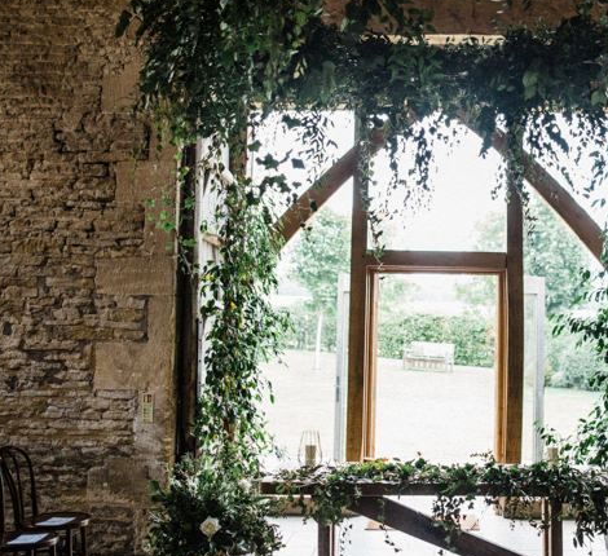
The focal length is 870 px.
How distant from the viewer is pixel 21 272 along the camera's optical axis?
5739mm

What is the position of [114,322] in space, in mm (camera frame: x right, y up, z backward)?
(-1259, -296, -5748)

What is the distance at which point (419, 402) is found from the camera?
710cm

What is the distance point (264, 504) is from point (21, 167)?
282 centimetres

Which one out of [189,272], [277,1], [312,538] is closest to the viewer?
[277,1]

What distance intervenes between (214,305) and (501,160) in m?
2.20

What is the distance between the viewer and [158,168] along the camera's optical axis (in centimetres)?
579

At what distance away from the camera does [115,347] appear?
226 inches

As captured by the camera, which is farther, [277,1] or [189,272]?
[189,272]

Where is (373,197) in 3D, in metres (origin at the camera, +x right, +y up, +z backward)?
(0.36, 0.42, -4.52)

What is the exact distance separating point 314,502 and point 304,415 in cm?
265

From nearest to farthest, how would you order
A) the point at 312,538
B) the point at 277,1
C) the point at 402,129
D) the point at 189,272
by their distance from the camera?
the point at 277,1, the point at 402,129, the point at 189,272, the point at 312,538

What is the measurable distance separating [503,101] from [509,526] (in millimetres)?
3828

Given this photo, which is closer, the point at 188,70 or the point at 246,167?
the point at 188,70

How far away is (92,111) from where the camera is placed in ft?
19.0

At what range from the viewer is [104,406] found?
18.8 ft

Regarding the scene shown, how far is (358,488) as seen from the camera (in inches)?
183

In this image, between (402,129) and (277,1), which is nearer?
(277,1)

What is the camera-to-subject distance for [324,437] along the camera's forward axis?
717 centimetres

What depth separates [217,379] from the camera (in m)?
5.67

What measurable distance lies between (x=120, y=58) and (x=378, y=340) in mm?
2984

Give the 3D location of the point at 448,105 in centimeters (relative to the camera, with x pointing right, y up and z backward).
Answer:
(68, 81, -409)

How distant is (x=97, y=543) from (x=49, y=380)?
1109 mm
